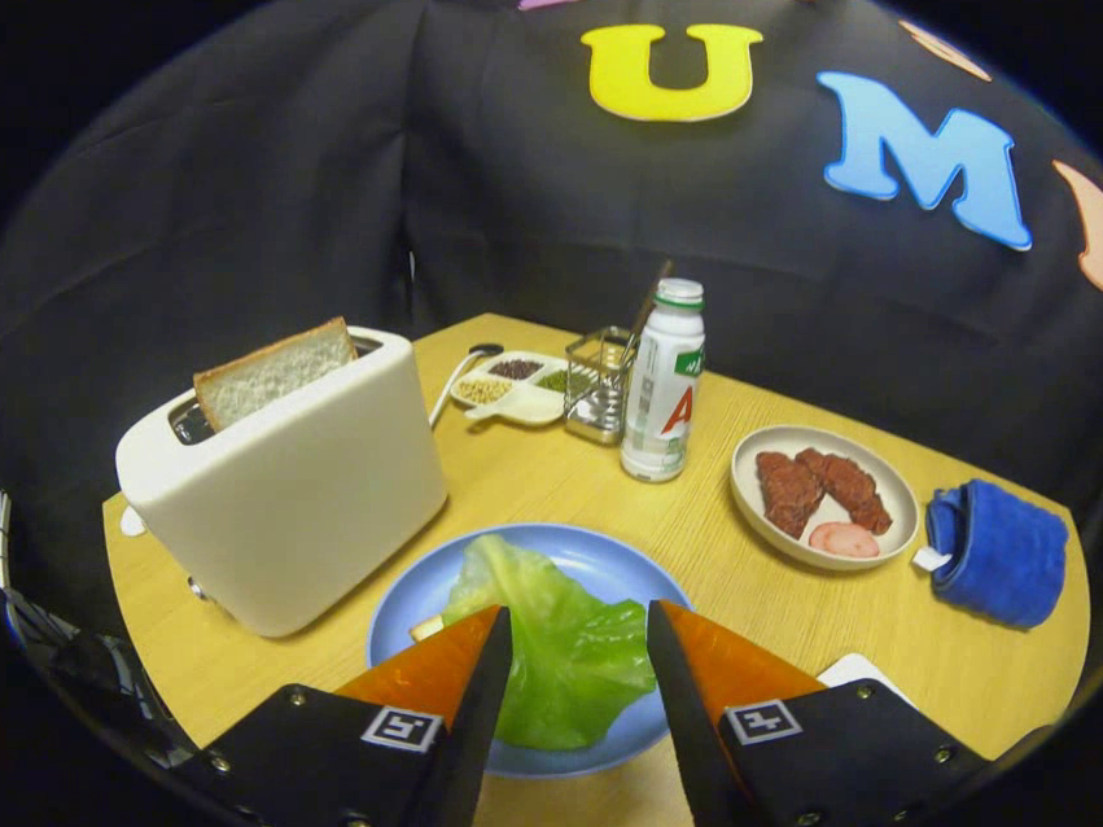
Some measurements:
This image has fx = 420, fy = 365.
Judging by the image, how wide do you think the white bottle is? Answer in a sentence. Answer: The width across the white bottle works out to 2.2 inches.
